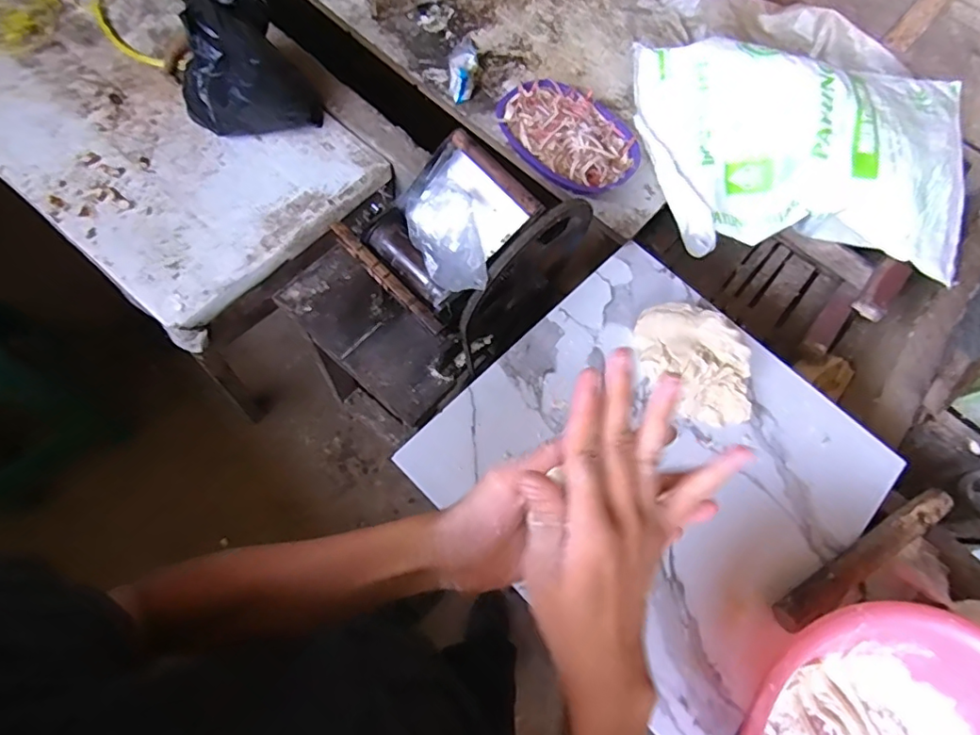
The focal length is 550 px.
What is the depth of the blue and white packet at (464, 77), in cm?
119.2
